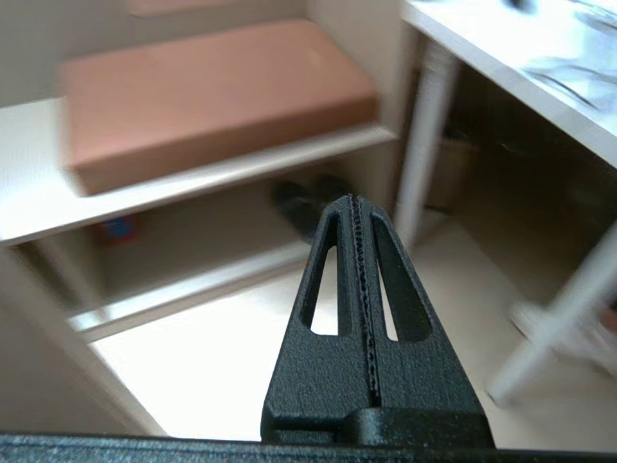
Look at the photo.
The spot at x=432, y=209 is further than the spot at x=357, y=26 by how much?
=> 39.8cm
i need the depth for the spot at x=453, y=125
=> 120.5cm
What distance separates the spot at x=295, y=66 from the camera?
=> 101.5cm
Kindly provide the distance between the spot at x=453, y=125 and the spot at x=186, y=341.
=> 96.6cm
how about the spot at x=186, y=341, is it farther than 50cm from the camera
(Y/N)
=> Y
